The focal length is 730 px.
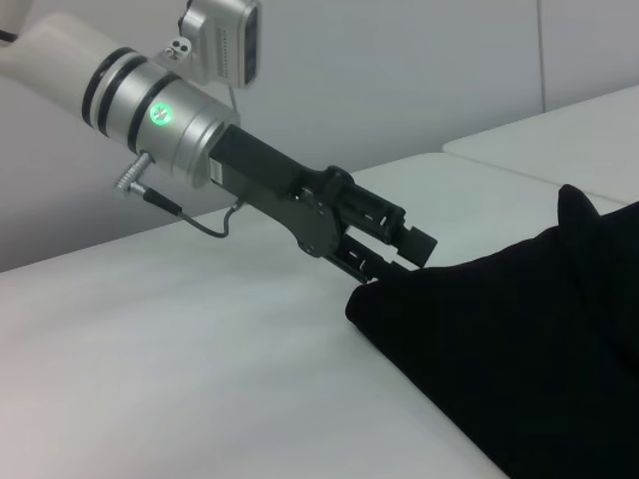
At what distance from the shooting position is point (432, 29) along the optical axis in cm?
85.3

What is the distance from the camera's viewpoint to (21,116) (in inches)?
28.62

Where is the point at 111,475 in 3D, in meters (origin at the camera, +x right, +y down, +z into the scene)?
(-0.103, 0.117, 0.370)

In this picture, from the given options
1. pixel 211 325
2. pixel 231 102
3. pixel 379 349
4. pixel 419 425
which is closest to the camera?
pixel 419 425

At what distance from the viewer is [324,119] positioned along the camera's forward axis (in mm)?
838

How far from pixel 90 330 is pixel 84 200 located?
26.9 centimetres

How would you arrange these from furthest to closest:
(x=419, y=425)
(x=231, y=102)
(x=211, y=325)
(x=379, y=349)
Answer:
(x=231, y=102)
(x=211, y=325)
(x=379, y=349)
(x=419, y=425)

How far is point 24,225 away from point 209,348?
372 millimetres

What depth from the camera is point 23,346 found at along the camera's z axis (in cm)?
53.2

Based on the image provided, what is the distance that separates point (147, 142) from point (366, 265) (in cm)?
16.3

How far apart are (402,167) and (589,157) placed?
0.635 feet

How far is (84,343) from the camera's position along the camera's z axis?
51.7cm

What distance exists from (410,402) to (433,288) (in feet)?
0.37

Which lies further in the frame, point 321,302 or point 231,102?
point 231,102

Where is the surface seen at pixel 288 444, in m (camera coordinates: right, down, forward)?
(-0.016, 0.102, 0.367)

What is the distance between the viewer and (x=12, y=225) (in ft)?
2.47

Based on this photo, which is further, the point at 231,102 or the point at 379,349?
the point at 231,102

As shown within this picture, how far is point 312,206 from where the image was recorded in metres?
0.44

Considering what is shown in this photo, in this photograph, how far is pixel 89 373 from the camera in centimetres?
47.5

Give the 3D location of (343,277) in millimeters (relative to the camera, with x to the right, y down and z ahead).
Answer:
(18, 29, 547)

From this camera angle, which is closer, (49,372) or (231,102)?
(49,372)

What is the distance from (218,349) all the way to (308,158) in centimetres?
40.8

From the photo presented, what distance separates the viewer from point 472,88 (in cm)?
89.6
